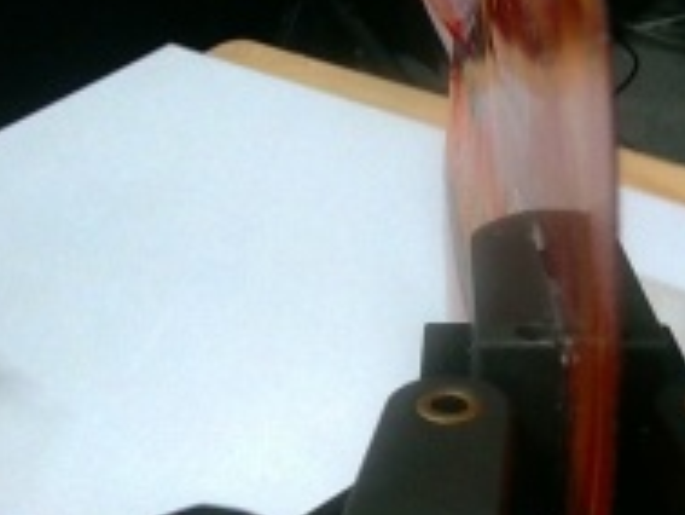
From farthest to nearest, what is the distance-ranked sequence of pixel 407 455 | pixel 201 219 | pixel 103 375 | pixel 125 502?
pixel 201 219
pixel 103 375
pixel 125 502
pixel 407 455

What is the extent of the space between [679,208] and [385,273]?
0.628 ft

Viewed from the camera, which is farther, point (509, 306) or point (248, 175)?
point (248, 175)

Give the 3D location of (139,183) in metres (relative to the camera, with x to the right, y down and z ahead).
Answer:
(-0.147, -0.055, 0.612)

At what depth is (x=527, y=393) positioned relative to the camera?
0.258 ft

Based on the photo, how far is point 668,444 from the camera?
0.220 ft

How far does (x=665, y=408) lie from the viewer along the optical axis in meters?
0.070

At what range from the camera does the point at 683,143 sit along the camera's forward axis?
63.01 inches

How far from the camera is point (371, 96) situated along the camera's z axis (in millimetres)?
683

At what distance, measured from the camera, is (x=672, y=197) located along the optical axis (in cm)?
50.4

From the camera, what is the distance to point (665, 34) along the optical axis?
197.3 centimetres

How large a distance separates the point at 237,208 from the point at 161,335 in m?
0.122

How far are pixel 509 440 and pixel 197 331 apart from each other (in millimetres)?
419

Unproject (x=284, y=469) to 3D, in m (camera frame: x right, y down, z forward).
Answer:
(-0.026, 0.102, 0.388)

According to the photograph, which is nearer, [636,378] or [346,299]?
[636,378]

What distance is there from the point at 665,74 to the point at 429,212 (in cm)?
155.1

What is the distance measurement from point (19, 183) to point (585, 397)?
63.1 centimetres

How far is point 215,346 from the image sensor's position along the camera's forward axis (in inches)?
18.23

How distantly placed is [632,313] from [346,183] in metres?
0.486

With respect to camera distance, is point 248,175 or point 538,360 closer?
point 538,360

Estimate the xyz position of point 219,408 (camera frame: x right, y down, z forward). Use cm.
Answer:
(-6.2, 7.9, 42.7)

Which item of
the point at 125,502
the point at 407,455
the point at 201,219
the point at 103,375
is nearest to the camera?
the point at 407,455

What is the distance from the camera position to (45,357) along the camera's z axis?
48.3 centimetres
